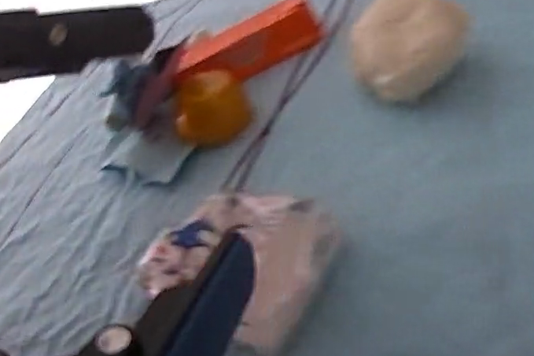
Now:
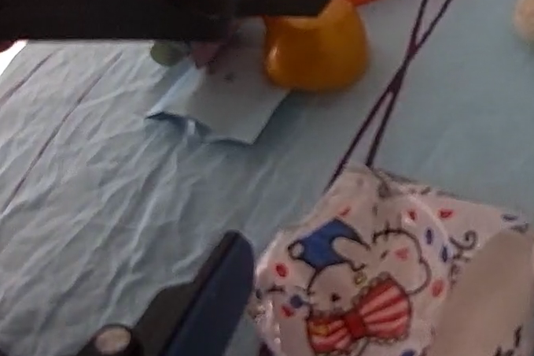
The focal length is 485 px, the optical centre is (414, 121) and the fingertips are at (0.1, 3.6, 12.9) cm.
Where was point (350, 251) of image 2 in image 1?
[209, 238]
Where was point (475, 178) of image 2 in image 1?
[305, 190]
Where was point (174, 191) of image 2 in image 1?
[118, 218]
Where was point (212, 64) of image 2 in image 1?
[146, 129]
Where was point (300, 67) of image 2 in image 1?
[199, 125]
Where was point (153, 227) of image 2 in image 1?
[102, 243]
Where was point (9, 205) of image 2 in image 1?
[4, 242]
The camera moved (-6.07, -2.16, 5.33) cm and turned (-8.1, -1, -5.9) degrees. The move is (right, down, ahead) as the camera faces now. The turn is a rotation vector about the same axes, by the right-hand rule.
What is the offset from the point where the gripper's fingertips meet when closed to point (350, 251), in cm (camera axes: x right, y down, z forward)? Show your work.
In image 1: (209, 238)
Lens distortion: too large to triangulate
Estimated depth ≈ 12.0 cm
Right of the camera = (x − centre x) × depth ÷ focal length = (350 − 414) × 12.0 ÷ 485 = -1.6 cm
Down from the camera = (y − centre y) × depth ÷ focal length = (251 − 121) × 12.0 ÷ 485 = 3.2 cm
From the fingertips = (right, down, depth) − fingertips = (-1.6, 3.2, 12.0) − (0.1, 3.6, 12.9) = (-1.7, -0.4, -0.9) cm
Is that point where the fingertips would close? yes
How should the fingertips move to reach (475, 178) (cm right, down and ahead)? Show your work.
In image 1: (305, 190)
Lens distortion: small
Corrected for the turn = (305, 190) rotated by (8.1, 1, 5.9) degrees = (312, 110)
Parallax in x = 312 − 475 = -163 px
Pixels from centre = 312 − 414 = -102 px
Depth = (focal length × move right − pixels from centre × move ahead) ÷ parallax = (485 × (-6.07) − (-102) × 5.33) ÷ (-163) = (-2943.95 − (-543.66)) ÷ (-163) = -2400.29 ÷ (-163) = 14.7 cm
Right of the camera = (x − centre x) × depth ÷ focal length = (475 − 414) × 14.7 ÷ 485 = 1.8 cm
Down from the camera = (y − centre y) × depth ÷ focal length = (178 − 121) × 14.7 ÷ 485 = 1.7 cm
From the fingertips = (right, down, depth) − fingertips = (1.8, 1.7, 14.7) − (0.1, 3.6, 12.9) = (1.7, -1.9, 1.8) cm
Is that point where the fingertips would close? no
